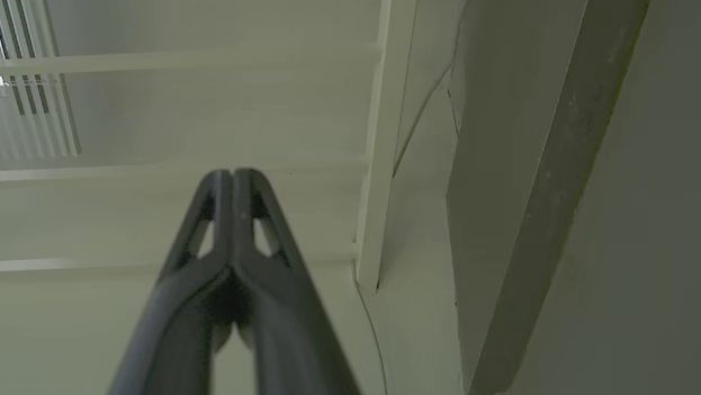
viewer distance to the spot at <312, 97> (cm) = 105.8
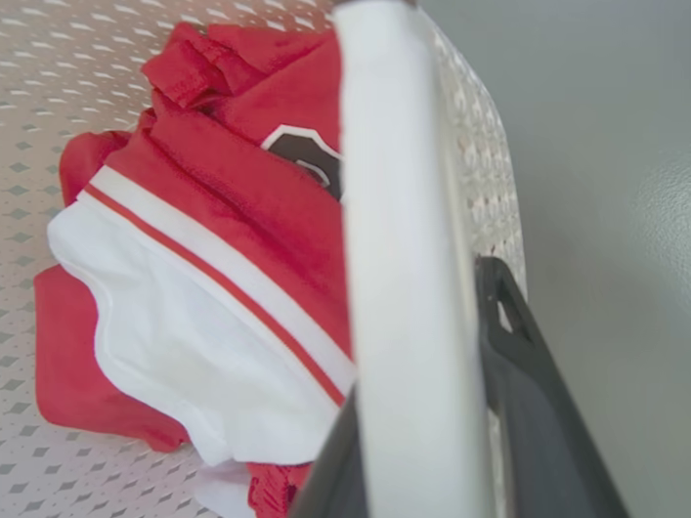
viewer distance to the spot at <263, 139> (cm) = 17.7
